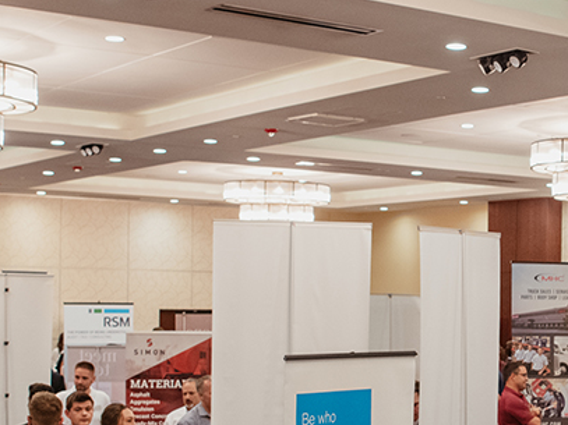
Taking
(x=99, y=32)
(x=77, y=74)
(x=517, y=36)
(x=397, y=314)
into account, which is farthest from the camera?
(x=397, y=314)

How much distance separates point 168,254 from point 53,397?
1549cm

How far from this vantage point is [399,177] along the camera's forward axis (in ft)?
51.4

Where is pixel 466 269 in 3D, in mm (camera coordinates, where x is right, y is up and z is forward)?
(822, -255, 5099)

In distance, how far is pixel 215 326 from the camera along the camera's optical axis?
15.8 ft

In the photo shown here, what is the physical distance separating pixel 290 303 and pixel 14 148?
11057mm

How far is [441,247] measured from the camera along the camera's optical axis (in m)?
5.00

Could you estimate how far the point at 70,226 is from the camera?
20535 mm

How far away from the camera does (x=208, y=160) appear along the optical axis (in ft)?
47.1

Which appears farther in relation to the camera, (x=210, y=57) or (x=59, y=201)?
(x=59, y=201)

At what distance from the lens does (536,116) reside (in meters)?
11.4

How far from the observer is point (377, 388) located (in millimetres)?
4641

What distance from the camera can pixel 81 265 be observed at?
67.7 ft

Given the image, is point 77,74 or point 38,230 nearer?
point 77,74

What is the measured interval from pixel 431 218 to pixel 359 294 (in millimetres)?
15693

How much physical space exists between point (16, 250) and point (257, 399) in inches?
634

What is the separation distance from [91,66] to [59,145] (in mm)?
3585

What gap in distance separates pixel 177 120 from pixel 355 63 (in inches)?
118

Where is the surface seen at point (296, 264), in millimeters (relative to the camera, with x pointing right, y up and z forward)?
(58, -220, 4881)

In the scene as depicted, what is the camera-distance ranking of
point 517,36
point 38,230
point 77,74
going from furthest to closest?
point 38,230 > point 77,74 > point 517,36

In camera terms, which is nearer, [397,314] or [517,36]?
[517,36]

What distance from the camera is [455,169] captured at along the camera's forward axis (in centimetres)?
1476

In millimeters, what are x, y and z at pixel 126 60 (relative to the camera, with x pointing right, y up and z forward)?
(-1212, 1197, 9645)
